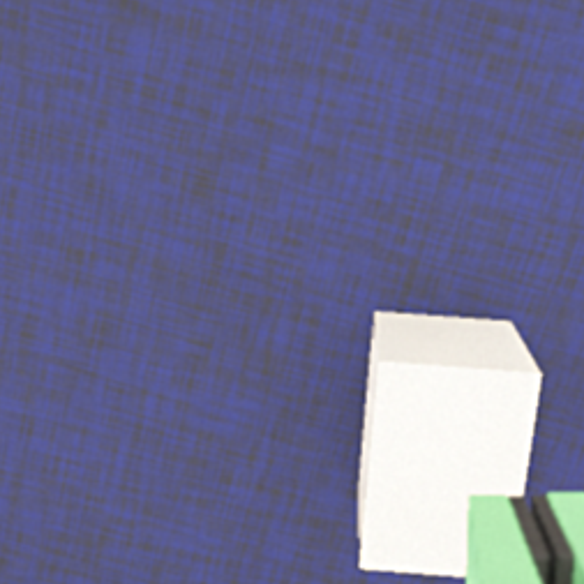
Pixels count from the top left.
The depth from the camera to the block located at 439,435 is 10.0in.
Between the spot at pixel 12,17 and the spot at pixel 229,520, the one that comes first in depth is the spot at pixel 12,17.
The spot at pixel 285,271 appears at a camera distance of 11.6in.
